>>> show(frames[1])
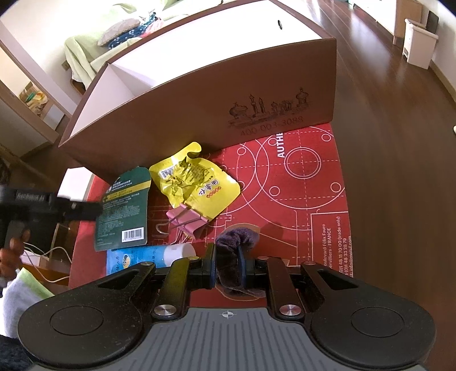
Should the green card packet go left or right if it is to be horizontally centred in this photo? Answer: Right
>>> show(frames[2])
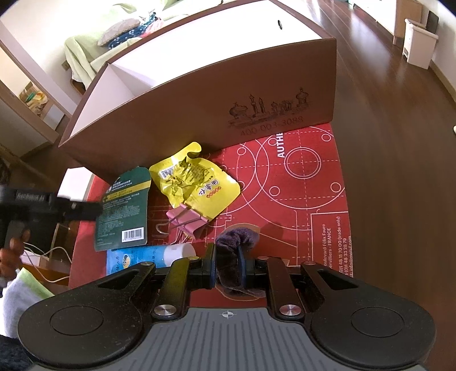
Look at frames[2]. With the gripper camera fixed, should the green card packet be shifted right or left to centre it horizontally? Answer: Right
